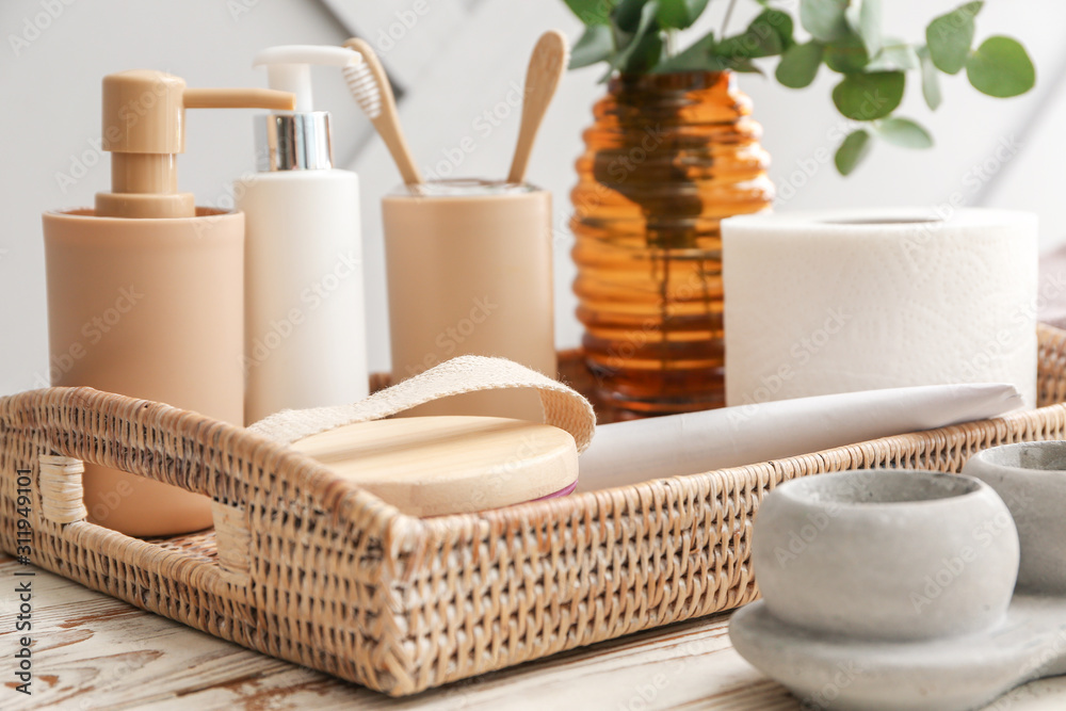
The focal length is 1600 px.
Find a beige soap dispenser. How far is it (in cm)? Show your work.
Position in the image: (149, 288)
Opposite edges: (143, 534), (156, 74)
Span in the image = sqrt((156 - 143)**2 + (534 - 74)**2) = 460 px
Real span ~ 16.6 cm
Depth = focal length * real span / span in the image = 1600 * 16.6 / 460 = 57.7 cm
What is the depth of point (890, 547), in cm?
44.3
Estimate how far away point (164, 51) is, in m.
0.780
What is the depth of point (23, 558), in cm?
59.8
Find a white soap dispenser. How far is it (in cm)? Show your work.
Position in the image: (302, 253)
Opposite edges: (295, 45), (305, 406)
Span in the image = sqrt((305 - 295)**2 + (406 - 45)**2) = 361 px
Real span ~ 14.0 cm
Depth = focal length * real span / span in the image = 1600 * 14.0 / 361 = 62.0 cm
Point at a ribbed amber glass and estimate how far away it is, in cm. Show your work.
Position in the image: (663, 236)
Opposite edges: (641, 415), (682, 73)
Span in the image = sqrt((682 - 641)**2 + (415 - 73)**2) = 344 px
Real span ~ 15.6 cm
Depth = focal length * real span / span in the image = 1600 * 15.6 / 344 = 72.6 cm
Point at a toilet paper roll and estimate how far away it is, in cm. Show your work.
Position in the image: (877, 301)
Opposite edges: (726, 309), (1035, 294)
Span in the image = sqrt((1035 - 726)**2 + (309 - 294)**2) = 309 px
Real span ~ 12.1 cm
Depth = focal length * real span / span in the image = 1600 * 12.1 / 309 = 62.7 cm
